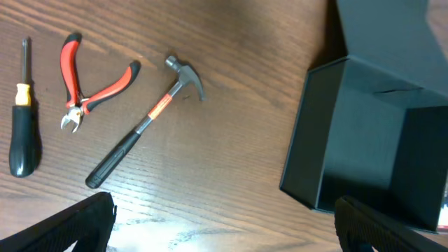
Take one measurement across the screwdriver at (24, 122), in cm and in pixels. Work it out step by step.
Real size ~ 15.1 cm
Endpoints: (24, 38), (24, 176)
Size in the image = 176 - 38 = 138 px
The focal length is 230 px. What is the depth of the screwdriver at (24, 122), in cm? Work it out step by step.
Distance from the camera = focal length * real size / size in the image = 230 * 15.1 / 138 = 25.2 cm
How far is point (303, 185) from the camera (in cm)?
28.0
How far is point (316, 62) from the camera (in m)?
0.34
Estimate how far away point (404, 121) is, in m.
0.38
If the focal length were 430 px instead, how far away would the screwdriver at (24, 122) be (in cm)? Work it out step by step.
Distance from the camera = focal length * real size / size in the image = 430 * 15.1 / 138 = 47.1 cm
